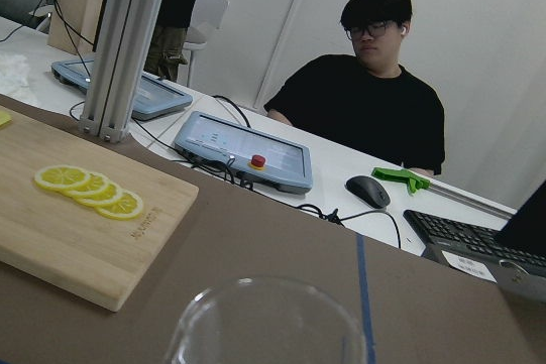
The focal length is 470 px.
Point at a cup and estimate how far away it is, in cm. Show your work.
Location: (264, 337)
Edge pixels: (173, 337), (362, 337)
Apparent span = 362 - 173 = 189 px
Actual span: about 8.5 cm
Depth = focal length * actual span / apparent span = 470 * 8.5 / 189 = 21.1 cm
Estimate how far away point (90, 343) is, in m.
0.37
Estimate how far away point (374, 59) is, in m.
1.50
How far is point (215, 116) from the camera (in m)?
1.23
